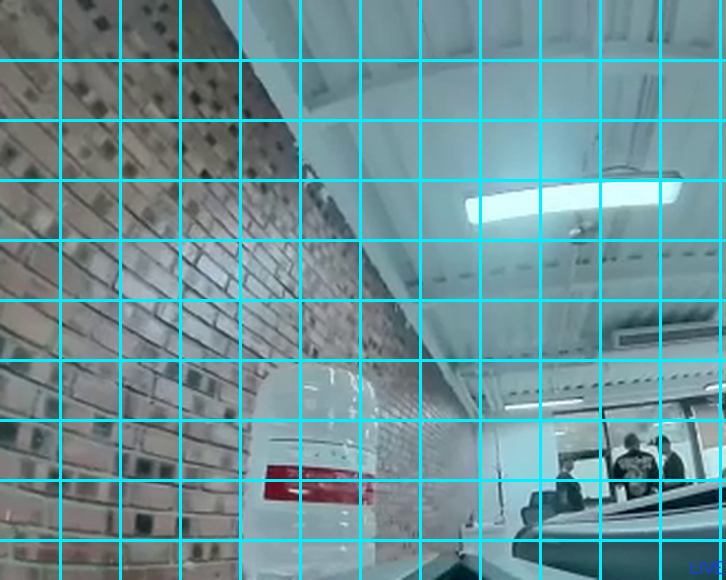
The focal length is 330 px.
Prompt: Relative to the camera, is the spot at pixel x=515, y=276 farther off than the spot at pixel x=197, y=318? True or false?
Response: true

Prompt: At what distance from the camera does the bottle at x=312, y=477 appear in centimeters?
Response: It's about 48 cm away.

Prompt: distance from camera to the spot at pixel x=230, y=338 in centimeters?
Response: 101 cm.

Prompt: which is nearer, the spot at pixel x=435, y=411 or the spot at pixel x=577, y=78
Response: Looks like the spot at pixel x=577, y=78.

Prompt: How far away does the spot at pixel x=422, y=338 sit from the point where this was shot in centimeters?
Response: Depth: 291 cm.

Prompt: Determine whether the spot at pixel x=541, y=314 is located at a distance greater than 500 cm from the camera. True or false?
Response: false

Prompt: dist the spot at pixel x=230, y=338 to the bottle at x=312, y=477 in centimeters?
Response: That's roughly 63 cm.

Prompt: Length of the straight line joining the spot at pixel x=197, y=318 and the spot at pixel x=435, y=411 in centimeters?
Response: About 249 cm, straight-line.

